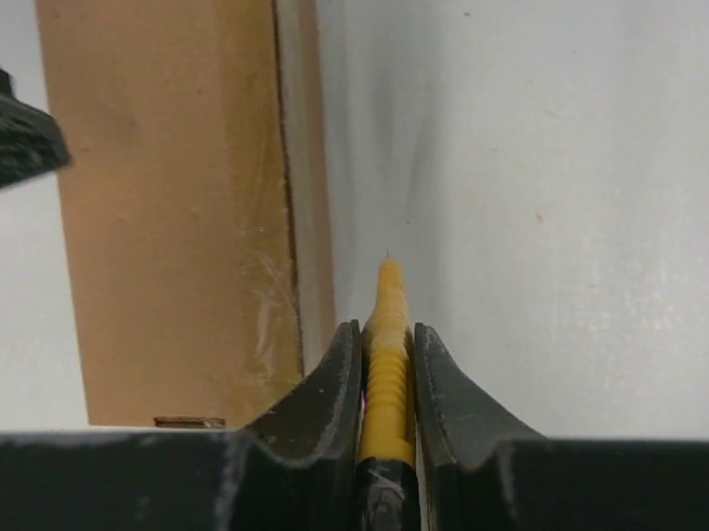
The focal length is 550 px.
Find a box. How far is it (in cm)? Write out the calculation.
Pixel: (173, 188)
Endpoints: (60, 193), (323, 162)
Apparent size = sqrt((323 - 60)^2 + (193 - 162)^2) = 265 px
Real size: about 9.9 cm
Distance from the camera = focal length * real size / apparent size = 550 * 9.9 / 265 = 20.5 cm
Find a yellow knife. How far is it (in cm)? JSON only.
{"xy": [387, 370], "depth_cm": 11.2}
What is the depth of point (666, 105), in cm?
20.8
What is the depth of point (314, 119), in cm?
21.8
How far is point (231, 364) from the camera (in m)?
0.199
